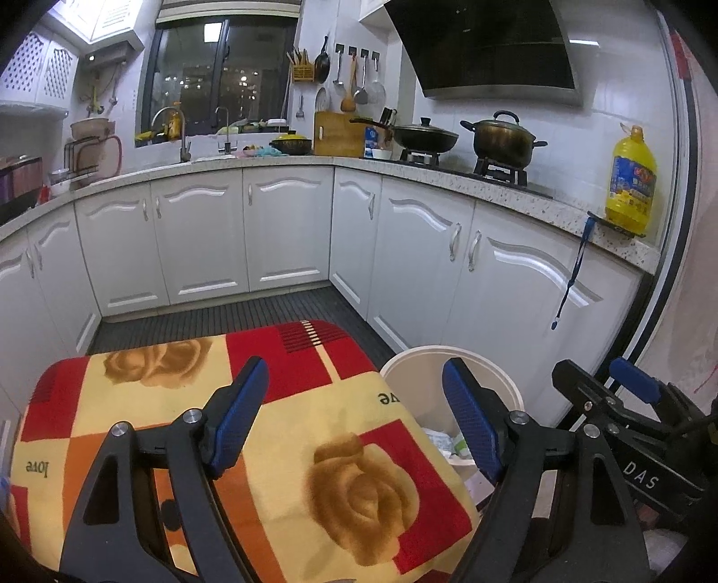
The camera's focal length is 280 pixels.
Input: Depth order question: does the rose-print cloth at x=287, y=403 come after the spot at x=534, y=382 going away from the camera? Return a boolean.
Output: False
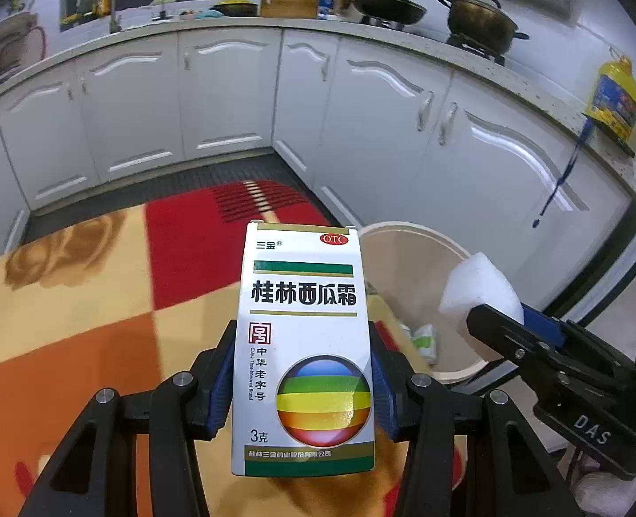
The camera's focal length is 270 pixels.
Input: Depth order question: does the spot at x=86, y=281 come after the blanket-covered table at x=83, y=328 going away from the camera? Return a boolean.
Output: True
